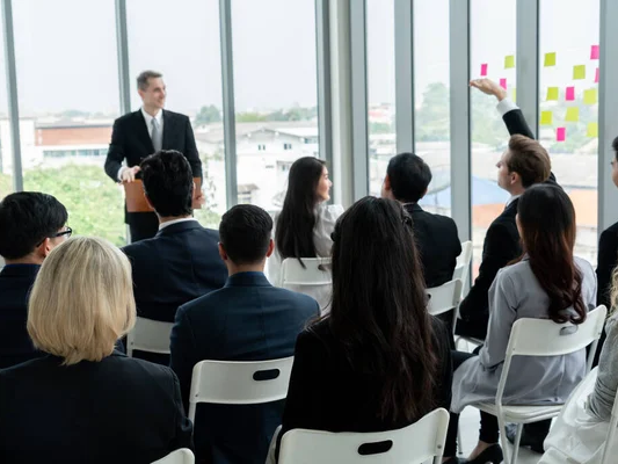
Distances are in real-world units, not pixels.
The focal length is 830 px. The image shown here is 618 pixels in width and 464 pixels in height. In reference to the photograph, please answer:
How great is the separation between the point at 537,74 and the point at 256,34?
9.26ft

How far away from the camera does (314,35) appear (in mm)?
7447

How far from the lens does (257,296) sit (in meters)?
2.52

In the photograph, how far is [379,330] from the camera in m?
1.95

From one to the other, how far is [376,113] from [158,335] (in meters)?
4.51

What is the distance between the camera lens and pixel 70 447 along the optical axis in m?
1.74

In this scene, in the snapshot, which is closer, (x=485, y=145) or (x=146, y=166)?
(x=146, y=166)

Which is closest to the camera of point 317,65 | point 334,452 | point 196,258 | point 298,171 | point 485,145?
point 334,452

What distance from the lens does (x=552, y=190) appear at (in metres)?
3.04

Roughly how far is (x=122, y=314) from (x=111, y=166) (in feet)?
13.6

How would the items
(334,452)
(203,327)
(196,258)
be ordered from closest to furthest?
(334,452)
(203,327)
(196,258)

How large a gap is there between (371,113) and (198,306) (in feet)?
16.4

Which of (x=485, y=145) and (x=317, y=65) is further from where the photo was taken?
(x=317, y=65)

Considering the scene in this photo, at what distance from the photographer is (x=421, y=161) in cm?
398

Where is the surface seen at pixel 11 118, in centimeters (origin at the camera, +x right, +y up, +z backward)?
(-238, 90, -658)

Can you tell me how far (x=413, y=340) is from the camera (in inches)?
77.9

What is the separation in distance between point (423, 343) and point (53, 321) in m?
0.86

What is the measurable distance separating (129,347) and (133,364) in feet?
4.12

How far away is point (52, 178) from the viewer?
6.76 metres

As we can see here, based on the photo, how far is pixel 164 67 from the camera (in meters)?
6.94

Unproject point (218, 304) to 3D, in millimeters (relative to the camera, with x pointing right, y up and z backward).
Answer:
(-272, -218, -2485)

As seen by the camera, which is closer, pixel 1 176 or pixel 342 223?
pixel 342 223

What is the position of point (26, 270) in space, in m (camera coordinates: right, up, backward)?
(-0.84, -0.11, -2.44)
